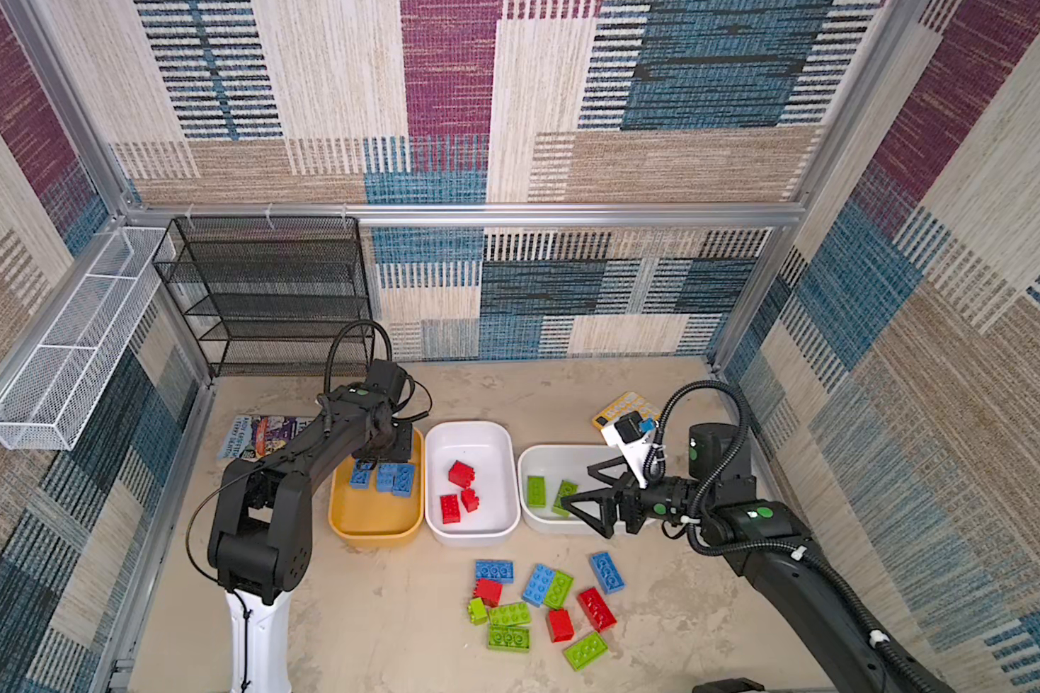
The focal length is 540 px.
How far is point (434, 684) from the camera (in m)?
0.802
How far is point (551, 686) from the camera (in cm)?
80.3
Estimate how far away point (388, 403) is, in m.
0.774
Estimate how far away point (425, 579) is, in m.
0.911
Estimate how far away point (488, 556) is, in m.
0.938
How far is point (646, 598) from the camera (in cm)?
89.0
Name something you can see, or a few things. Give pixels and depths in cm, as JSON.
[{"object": "green lego plate", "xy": [587, 650], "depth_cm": 83.0}, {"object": "red lego brick flat", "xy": [451, 505], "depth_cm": 97.9}]
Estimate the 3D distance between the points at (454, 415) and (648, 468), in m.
0.535
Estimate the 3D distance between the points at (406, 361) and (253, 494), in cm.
71.5
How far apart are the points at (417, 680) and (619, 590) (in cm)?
35.9
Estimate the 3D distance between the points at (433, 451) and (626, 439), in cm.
45.7
